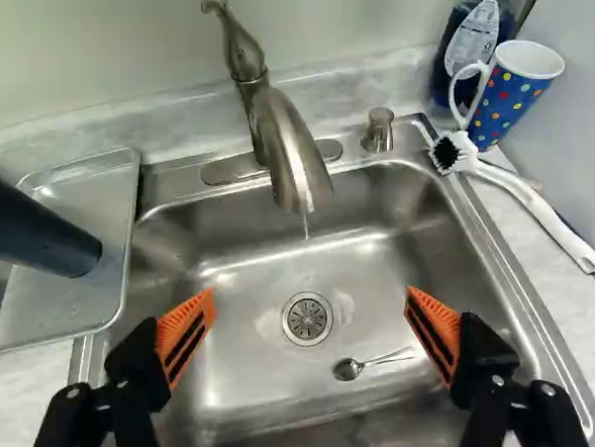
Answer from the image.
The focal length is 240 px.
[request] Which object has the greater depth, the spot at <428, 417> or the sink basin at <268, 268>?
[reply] the sink basin at <268, 268>
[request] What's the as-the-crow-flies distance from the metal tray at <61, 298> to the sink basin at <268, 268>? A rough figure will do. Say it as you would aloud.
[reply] thirty-five centimetres
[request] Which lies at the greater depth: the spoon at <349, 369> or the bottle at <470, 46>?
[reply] the spoon
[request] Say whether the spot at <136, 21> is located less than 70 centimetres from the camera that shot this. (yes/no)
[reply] yes
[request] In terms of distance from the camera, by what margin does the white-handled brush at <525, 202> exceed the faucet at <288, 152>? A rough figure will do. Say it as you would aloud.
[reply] sixteen centimetres
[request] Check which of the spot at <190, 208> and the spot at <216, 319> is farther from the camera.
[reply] the spot at <216, 319>
